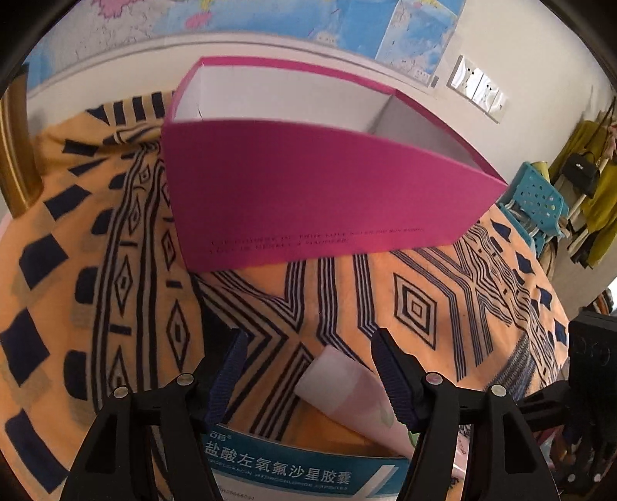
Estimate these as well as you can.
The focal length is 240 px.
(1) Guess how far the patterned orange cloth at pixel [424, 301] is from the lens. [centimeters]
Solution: 18.8 cm
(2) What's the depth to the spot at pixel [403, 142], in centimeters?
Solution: 29.7 cm
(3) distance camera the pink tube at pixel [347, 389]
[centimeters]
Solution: 10.3 cm
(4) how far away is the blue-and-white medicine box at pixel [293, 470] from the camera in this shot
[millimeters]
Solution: 81 mm
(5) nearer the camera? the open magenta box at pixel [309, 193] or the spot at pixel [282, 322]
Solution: the open magenta box at pixel [309, 193]
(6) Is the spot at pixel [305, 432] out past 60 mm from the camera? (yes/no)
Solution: yes
